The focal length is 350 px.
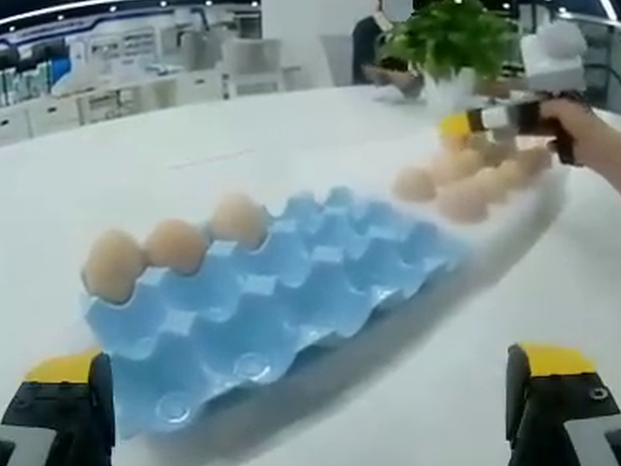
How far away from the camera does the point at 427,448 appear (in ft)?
0.453

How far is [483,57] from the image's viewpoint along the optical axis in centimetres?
75.2

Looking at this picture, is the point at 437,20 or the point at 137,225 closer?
the point at 137,225

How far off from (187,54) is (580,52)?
11.282 ft

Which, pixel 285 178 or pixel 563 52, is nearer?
pixel 563 52

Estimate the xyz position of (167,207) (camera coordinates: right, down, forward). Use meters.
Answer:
(-0.159, -0.026, 0.370)

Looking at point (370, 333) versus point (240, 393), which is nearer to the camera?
point (240, 393)

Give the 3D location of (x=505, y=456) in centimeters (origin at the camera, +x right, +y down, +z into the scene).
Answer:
(9.2, 11.0, 12.5)

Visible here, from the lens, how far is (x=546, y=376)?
0.256ft

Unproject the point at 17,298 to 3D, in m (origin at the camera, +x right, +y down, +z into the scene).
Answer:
(-0.241, 0.064, 0.215)

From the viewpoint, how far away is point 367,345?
0.201 m

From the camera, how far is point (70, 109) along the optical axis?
1.992 m

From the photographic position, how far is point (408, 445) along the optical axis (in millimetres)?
141

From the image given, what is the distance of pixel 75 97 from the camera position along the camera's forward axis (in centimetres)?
199.1

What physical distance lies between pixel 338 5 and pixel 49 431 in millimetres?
3837

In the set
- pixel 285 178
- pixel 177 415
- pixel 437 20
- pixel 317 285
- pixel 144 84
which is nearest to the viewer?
pixel 177 415

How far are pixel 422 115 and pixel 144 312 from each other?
802 millimetres

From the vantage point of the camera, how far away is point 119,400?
5.33 inches

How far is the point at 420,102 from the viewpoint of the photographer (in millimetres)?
996

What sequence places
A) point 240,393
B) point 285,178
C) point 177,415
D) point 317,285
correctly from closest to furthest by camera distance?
1. point 177,415
2. point 240,393
3. point 317,285
4. point 285,178

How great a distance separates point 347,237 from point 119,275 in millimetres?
156

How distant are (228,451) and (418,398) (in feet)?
0.320

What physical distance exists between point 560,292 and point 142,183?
484 mm
